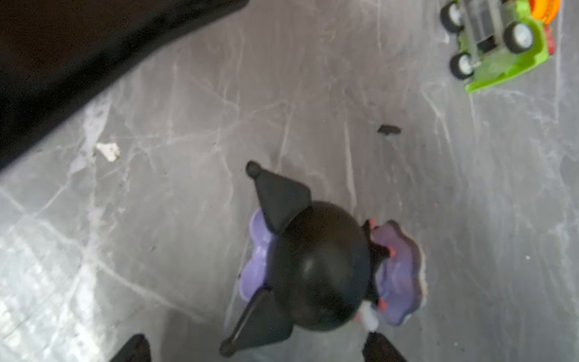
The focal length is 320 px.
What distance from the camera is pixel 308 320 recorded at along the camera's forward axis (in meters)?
0.099

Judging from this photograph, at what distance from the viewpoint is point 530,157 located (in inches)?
6.49

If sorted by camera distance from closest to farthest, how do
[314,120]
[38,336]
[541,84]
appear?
[38,336]
[314,120]
[541,84]

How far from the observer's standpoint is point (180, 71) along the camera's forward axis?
4.51 inches

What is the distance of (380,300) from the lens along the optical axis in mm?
108

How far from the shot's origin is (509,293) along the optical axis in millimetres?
154

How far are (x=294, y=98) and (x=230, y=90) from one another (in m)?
0.026

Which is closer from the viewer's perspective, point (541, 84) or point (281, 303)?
point (281, 303)

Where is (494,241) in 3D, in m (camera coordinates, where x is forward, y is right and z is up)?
(0.154, 0.090, -0.025)

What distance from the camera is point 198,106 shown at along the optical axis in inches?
4.57

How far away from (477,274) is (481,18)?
4.01 inches

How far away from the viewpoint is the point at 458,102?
15.4 centimetres

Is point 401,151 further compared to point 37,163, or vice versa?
point 401,151

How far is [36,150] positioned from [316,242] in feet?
0.314

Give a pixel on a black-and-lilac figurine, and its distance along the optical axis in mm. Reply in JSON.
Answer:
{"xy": [315, 266], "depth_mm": 96}

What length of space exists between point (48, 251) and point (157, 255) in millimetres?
34

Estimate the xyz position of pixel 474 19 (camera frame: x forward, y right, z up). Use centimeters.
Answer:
(14.3, 7.8, 6.5)

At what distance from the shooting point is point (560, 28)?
17.9cm
